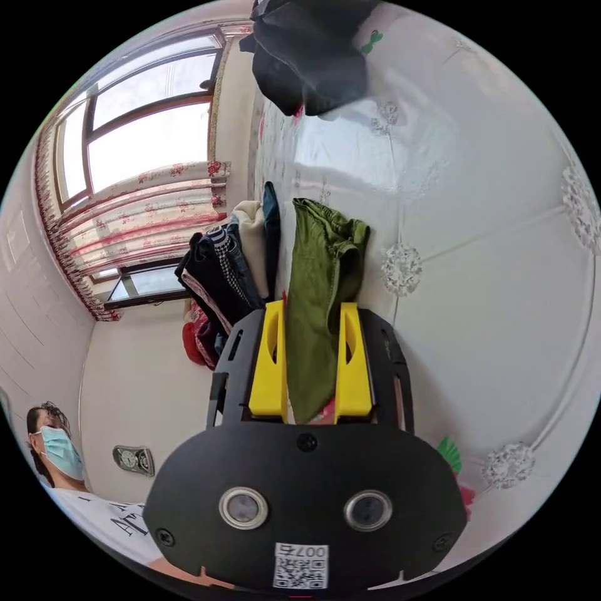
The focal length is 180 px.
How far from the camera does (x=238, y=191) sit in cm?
160.1

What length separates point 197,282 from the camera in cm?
55.7

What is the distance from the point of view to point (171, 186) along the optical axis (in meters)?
1.266

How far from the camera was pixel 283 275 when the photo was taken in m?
0.552

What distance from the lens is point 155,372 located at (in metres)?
1.722

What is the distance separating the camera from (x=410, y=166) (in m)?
0.091

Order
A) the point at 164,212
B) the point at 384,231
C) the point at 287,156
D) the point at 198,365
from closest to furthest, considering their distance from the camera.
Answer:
the point at 384,231, the point at 287,156, the point at 164,212, the point at 198,365

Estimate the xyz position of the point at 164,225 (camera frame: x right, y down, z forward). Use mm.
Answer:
(-1530, -924, 1547)

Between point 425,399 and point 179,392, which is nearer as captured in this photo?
point 425,399

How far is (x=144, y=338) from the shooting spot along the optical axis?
1.941 m

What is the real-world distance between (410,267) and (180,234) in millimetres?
2319

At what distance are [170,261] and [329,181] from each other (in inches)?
98.23

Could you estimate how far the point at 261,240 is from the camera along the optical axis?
0.576m

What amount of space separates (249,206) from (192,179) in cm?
140.5

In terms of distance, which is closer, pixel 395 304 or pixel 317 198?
pixel 395 304

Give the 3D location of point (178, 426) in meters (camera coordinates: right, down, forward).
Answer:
(-1.346, 1.351, 1.427)

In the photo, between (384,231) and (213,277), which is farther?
(213,277)

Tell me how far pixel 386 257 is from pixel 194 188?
6.711 ft

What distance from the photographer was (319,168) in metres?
0.228

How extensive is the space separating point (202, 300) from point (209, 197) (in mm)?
1540

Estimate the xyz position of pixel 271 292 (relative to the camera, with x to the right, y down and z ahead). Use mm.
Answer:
(-119, -60, 760)

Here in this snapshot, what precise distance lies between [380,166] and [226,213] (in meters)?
2.038

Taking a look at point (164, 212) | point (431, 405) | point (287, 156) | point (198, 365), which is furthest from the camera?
point (198, 365)
